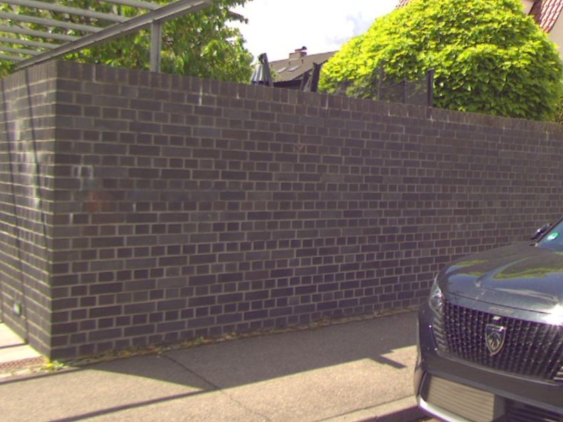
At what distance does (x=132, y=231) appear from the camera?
517 cm

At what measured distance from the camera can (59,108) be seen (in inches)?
189

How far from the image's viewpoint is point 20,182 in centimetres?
561

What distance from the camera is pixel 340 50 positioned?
10.7 meters

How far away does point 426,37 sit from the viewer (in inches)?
373

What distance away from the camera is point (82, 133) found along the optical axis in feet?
16.1

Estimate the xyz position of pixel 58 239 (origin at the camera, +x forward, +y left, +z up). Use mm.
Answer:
(4847, 1475, -179)

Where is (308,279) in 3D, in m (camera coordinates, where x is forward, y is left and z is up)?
(6.07, -0.25, -0.58)

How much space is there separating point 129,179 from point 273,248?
4.48 ft

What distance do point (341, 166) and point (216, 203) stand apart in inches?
50.6

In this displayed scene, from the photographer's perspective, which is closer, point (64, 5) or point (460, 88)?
point (64, 5)

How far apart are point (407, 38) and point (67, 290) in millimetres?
6131

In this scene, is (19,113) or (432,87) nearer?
(19,113)

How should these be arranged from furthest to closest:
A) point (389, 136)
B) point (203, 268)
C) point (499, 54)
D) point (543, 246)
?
point (499, 54) → point (389, 136) → point (203, 268) → point (543, 246)

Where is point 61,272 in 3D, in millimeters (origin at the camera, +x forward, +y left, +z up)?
(4913, 1471, -399)

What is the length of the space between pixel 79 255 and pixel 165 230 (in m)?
0.63

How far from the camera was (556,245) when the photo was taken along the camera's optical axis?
4.03m

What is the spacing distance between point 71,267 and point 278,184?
1764 millimetres

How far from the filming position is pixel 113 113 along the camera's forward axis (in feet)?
16.4

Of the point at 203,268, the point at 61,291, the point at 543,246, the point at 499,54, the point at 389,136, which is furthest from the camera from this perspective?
the point at 499,54

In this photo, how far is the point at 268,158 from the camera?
5.76 meters

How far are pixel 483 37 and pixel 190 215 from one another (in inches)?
220

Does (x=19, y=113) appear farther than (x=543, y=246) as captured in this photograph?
Yes
